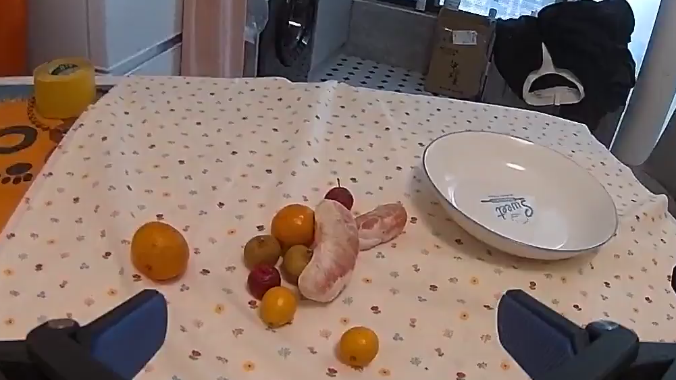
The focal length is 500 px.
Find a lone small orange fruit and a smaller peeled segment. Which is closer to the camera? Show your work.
Lone small orange fruit: pixel (358, 345), depth ≈ 30.7 cm
Smaller peeled segment: pixel (382, 225), depth ≈ 41.5 cm
Depths: 30.7 < 41.5
Answer: lone small orange fruit
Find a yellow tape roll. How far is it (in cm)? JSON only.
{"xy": [65, 87], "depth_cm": 52.3}
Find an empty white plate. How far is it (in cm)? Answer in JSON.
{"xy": [448, 170], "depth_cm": 50.7}
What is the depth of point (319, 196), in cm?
47.4
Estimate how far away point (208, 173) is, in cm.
47.9
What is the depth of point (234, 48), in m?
1.47
